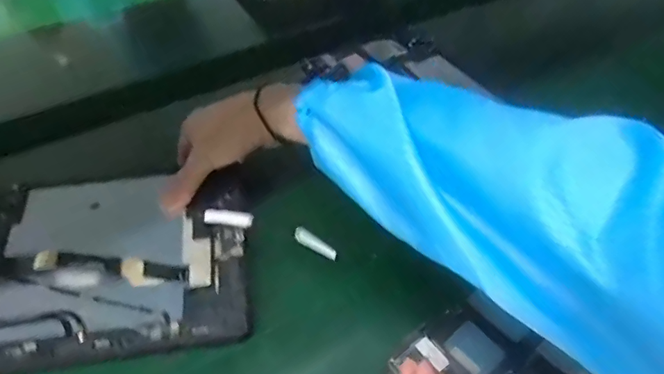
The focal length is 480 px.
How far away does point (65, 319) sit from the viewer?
33.7cm

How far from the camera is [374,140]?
0.962ft

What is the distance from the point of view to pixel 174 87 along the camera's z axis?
61.9 cm

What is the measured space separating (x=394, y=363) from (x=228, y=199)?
0.18m

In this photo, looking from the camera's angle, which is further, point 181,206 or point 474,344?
point 181,206

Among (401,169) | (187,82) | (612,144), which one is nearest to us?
(612,144)

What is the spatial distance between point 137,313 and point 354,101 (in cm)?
21.1

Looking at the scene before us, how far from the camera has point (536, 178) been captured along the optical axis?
23.9 centimetres

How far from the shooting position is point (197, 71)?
2.016ft

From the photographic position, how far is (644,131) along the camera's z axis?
0.24 meters

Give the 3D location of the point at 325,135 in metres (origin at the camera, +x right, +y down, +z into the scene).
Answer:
(-0.004, -0.034, 0.320)

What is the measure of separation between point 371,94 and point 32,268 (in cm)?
27.6

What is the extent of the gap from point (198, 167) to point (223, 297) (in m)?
0.11

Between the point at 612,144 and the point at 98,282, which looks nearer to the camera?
the point at 612,144

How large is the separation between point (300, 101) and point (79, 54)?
72.6cm

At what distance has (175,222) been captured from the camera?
383mm

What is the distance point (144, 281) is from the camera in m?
0.35

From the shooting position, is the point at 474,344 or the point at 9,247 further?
the point at 9,247

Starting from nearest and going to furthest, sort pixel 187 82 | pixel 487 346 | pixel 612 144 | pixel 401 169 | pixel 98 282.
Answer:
pixel 612 144
pixel 401 169
pixel 487 346
pixel 98 282
pixel 187 82

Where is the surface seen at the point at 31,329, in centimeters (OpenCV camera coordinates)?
(-20.6, 9.8, 33.1)

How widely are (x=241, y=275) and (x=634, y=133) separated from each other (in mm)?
265

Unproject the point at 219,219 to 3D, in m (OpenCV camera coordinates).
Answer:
(-0.084, 0.024, 0.364)

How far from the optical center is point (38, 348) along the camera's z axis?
32.4 centimetres
